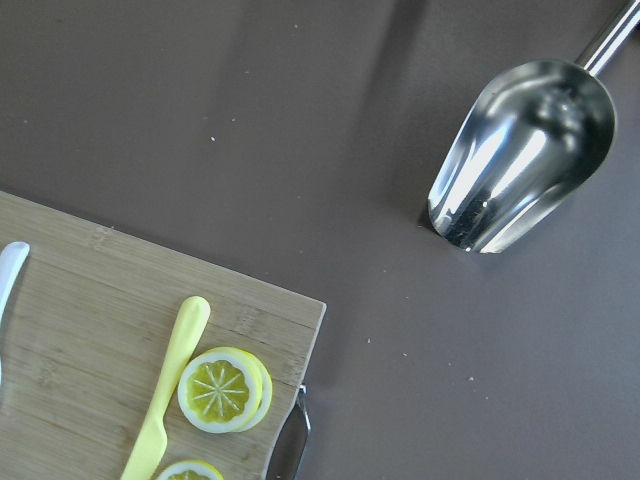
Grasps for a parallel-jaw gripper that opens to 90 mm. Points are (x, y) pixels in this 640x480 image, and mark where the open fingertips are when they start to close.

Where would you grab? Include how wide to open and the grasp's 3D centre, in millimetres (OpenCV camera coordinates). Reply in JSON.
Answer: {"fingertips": [[195, 341], [258, 439]], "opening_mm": 85, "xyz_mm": [-70, 112, 341]}

